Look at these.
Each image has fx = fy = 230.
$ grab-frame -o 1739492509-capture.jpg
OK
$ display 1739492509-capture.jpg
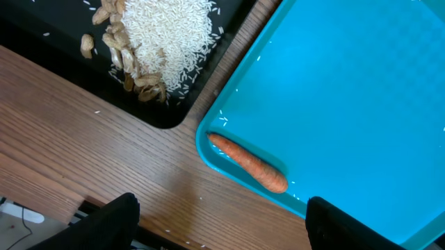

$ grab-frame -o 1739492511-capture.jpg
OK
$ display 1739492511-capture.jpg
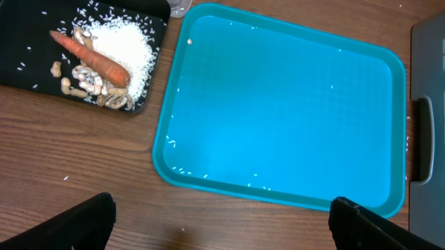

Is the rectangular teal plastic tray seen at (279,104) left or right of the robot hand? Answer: Right.
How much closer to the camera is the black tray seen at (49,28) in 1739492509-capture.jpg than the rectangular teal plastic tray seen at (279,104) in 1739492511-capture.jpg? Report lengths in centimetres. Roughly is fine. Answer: 14 centimetres.
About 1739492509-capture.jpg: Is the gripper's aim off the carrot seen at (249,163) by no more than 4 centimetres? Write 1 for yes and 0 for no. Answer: 0
